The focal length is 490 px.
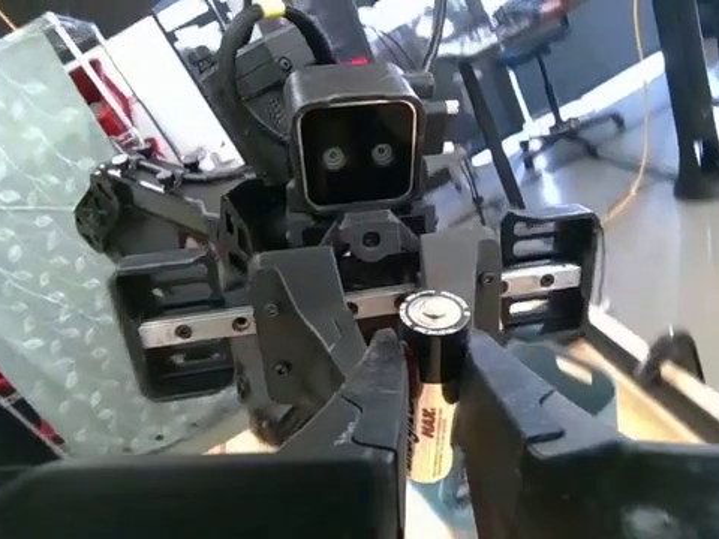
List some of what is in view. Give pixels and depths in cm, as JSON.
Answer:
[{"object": "battery", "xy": [432, 393], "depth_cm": 9.8}]

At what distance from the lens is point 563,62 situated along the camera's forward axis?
3.097 m

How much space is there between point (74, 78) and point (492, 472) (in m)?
2.221

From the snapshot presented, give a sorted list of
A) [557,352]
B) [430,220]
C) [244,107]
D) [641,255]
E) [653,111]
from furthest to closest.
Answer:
[653,111]
[641,255]
[557,352]
[244,107]
[430,220]

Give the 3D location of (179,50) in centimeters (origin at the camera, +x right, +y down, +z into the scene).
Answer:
(-96.8, -118.3, 265.7)

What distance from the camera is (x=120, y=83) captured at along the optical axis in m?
2.118

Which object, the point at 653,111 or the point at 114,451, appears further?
the point at 653,111

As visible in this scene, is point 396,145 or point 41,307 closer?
point 396,145

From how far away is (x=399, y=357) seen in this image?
0.090 meters

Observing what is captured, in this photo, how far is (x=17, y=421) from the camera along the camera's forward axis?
233.9 centimetres

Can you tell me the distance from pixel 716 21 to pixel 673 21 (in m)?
1.255

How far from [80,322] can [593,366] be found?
221.5 centimetres

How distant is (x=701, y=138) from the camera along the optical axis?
6.466ft

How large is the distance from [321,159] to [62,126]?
81.91 inches

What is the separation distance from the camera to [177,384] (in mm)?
193

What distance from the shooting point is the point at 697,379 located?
0.471 meters

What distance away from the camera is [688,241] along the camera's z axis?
1.877 metres

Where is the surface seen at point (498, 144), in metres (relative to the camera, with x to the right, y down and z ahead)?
(0.748, -0.672, 2.572)
